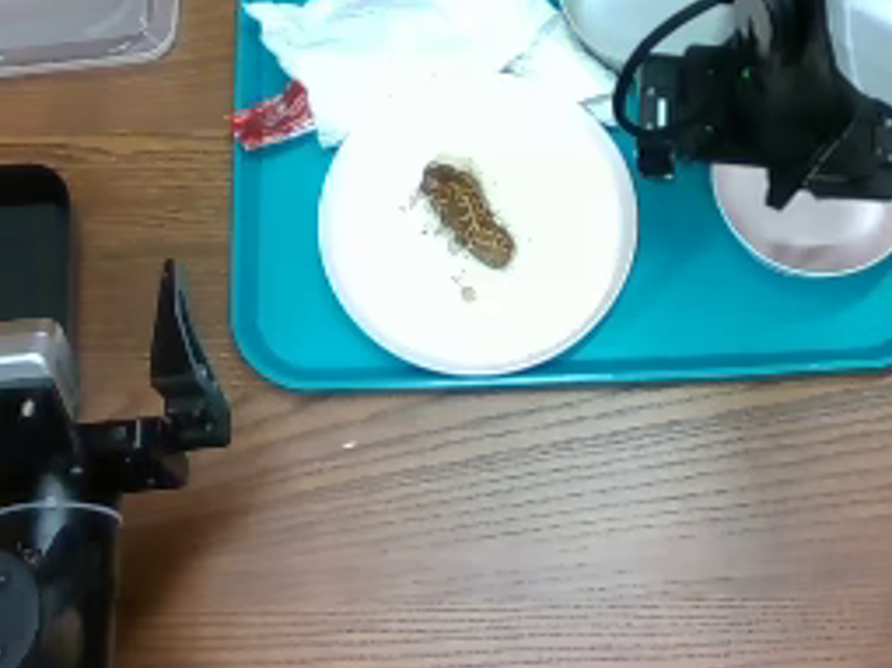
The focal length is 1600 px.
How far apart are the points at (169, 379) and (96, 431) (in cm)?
4.0
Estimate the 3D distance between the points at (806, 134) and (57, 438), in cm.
37.4
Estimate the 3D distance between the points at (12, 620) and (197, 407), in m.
0.143
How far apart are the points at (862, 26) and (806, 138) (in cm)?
16.7
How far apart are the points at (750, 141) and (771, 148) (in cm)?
1.2
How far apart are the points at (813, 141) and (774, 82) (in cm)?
5.3
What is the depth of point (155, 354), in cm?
70.9
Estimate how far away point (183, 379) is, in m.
0.700
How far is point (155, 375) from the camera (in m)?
0.700
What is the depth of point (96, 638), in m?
0.674
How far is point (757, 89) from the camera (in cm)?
77.1
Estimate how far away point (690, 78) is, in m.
0.821
